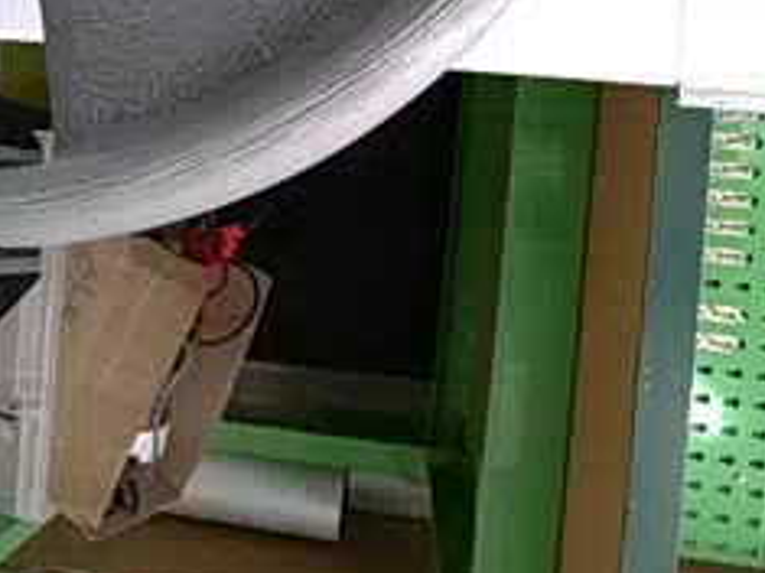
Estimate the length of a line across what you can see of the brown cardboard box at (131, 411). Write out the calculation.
Real size ≈ 31.0 cm
Edge pixels: (99, 536), (173, 256)
Apparent size = √((173 − 99)² + (536 − 256)²) = 290 px
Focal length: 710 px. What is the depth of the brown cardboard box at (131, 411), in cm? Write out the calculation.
Distance = focal length × real size ÷ apparent size = 710 × 31.0 ÷ 290 = 75.9 cm
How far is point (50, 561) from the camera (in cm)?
106.0
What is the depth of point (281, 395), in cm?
133.7
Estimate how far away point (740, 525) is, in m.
1.182
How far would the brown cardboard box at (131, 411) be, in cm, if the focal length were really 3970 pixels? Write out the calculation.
Distance = focal length × real size ÷ apparent size = 3970 × 31.0 ÷ 290 = 424.4 cm
